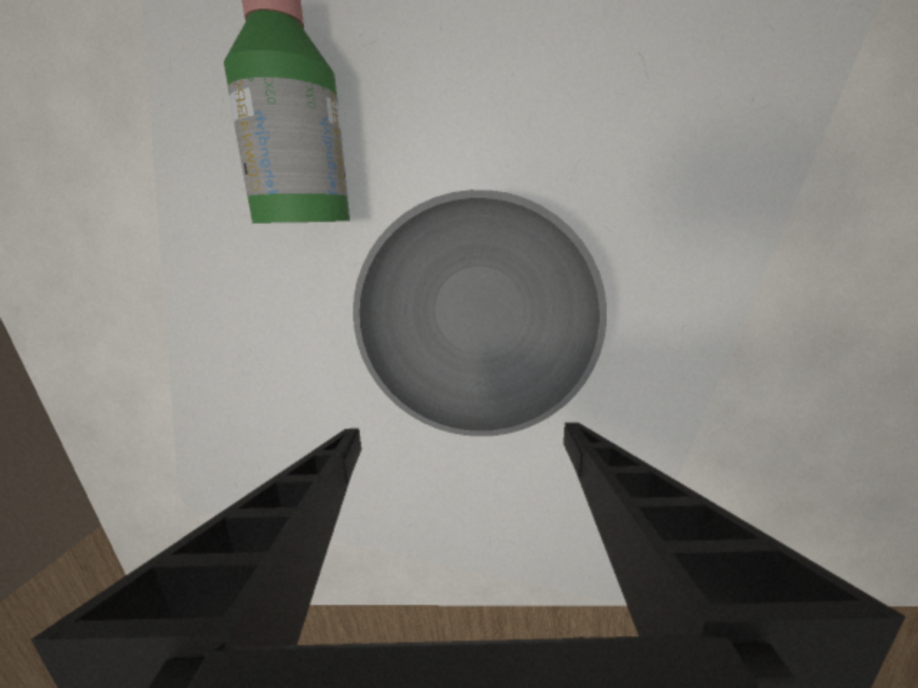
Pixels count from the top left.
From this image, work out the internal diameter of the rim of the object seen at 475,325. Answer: roughly 14.8 centimetres
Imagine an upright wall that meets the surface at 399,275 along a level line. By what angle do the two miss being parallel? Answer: roughly 56 degrees
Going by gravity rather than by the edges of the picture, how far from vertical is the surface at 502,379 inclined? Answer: roughly 63 degrees
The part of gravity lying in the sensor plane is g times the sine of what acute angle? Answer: roughly 19 degrees
